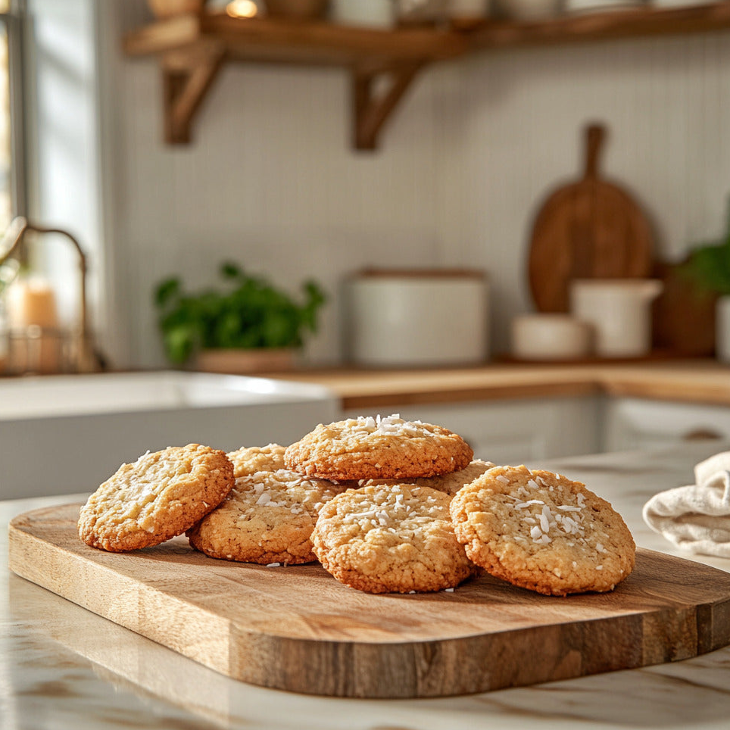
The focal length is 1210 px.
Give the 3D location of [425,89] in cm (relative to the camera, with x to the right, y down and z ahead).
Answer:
(17, -78, 340)

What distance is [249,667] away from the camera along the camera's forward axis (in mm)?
614

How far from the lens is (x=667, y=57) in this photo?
9.96 ft

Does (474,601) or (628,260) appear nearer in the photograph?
(474,601)

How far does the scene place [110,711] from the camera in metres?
0.57

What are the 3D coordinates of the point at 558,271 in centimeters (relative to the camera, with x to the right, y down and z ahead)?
(52, -25, 323)

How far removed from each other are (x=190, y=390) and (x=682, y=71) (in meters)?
1.45

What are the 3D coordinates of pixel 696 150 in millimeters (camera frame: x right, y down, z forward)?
(826, -535, 3015)

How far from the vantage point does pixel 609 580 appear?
2.26ft

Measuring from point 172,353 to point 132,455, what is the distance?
2.59 feet

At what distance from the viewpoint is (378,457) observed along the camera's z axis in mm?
783

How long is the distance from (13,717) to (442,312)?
8.23 ft

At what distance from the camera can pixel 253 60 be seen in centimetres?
305

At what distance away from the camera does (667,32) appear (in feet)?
9.61

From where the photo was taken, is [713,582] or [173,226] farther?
[173,226]

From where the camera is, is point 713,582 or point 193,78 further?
point 193,78

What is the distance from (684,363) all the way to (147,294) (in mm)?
1332

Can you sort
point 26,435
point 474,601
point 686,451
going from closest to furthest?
point 474,601, point 686,451, point 26,435

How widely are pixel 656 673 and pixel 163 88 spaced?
2.55 m

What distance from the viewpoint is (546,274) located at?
3253 mm

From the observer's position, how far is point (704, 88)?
2979 mm

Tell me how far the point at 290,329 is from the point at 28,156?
79cm

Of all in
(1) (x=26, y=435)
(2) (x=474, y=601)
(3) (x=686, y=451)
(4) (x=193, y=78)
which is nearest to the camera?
(2) (x=474, y=601)
